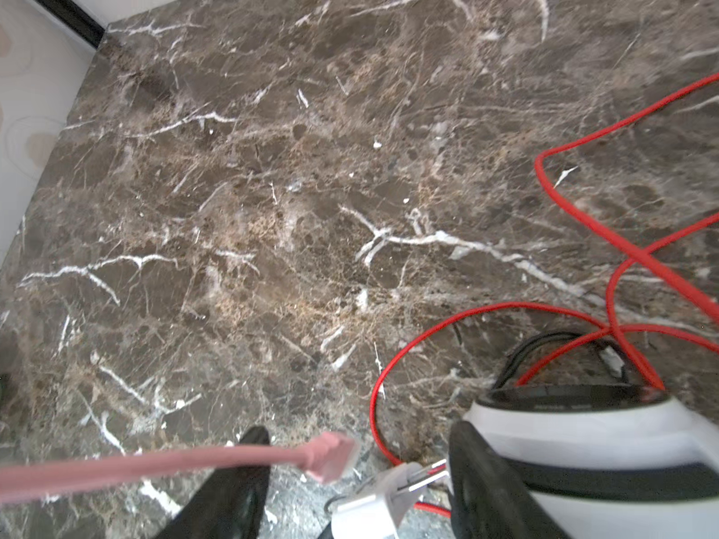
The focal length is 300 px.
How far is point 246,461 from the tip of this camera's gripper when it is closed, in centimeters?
3.4

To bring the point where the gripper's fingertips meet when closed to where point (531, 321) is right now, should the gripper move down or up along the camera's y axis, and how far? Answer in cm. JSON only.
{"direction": "up", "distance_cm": 2.0}

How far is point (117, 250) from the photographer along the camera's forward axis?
13.81 inches

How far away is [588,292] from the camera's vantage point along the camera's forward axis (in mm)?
172

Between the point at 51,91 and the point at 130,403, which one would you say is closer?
the point at 130,403

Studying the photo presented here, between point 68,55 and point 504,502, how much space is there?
0.826 metres

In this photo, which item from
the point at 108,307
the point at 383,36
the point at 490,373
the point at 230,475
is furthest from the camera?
the point at 108,307

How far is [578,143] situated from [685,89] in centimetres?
6.6

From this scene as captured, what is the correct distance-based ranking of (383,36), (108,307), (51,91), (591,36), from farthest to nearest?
(51,91) > (108,307) > (383,36) > (591,36)

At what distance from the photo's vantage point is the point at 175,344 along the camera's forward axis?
282 mm

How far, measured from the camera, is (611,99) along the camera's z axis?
192mm

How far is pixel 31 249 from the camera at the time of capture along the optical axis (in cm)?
43.0

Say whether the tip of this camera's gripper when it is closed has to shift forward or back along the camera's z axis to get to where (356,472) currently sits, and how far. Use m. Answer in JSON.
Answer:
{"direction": "forward", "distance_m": 0.101}

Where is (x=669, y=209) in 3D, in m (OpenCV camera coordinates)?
(0.173, -0.032, 0.167)

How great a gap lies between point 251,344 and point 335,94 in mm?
224

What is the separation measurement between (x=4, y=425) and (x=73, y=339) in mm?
129

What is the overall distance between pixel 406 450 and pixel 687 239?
0.628 ft

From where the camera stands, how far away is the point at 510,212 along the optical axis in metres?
0.198

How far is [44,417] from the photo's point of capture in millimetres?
328

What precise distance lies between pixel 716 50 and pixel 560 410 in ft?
0.767

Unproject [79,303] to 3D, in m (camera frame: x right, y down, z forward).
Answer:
(-0.326, 0.037, 0.354)

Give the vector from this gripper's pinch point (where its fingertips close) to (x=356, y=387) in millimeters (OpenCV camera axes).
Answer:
(-2, 27, 114)

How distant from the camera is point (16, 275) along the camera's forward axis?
0.428 meters

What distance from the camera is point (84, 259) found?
372 mm

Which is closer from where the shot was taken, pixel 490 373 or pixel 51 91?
pixel 490 373

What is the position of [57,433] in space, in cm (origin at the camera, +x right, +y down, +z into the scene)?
(-30.9, 15.7, 31.3)

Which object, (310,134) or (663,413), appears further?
(310,134)
